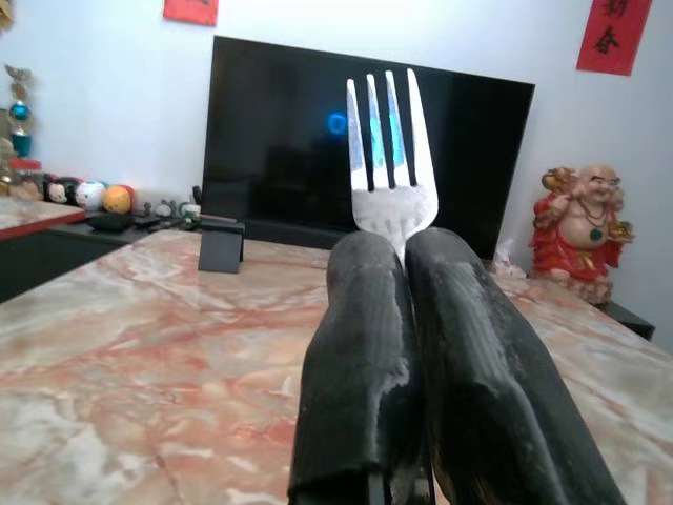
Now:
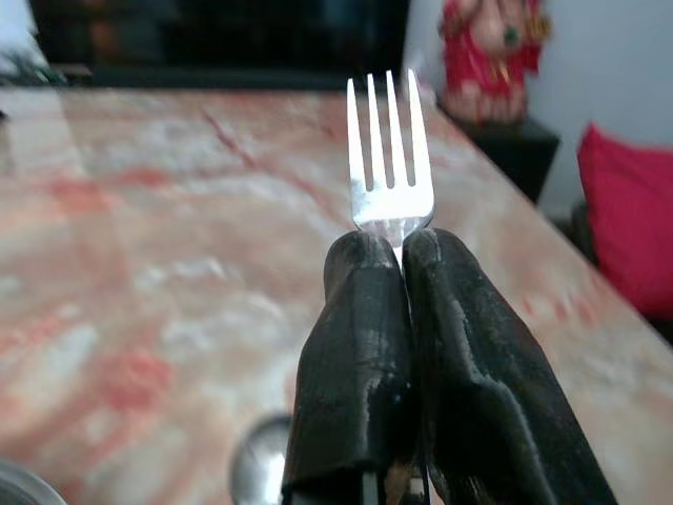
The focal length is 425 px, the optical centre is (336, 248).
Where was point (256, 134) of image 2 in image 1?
hidden
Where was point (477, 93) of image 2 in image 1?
[566, 276]
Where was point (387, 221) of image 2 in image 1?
moved
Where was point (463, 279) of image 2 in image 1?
on the gripper
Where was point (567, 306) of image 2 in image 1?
out of view
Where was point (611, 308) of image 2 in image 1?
out of view
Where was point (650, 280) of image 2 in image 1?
out of view
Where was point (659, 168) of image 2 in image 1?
out of view
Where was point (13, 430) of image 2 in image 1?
out of view
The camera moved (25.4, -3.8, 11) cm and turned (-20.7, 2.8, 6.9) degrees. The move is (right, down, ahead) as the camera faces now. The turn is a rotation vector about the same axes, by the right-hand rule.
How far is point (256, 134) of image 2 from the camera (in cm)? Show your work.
Same point in image 1: hidden, so can't triangulate
Estimated depth: about 58.9 cm
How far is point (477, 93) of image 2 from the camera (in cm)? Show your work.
Same point in image 1: (566, 276)
Lens distortion: small
Corrected for the turn = (566, 276) rotated by (20.7, -2.8, -6.9) degrees = (544, 92)
Shift in x = 544 - 477 = 67 px
Pixels from centre = 544 - 336 = 208 px
Depth = (focal length * move right - pixels from centre * move ahead) / shift = (425 * 25.4 - 208 * 11) / 67 = (10795 - 2288) / 67 = 8507 / 67 = 127.0 cm
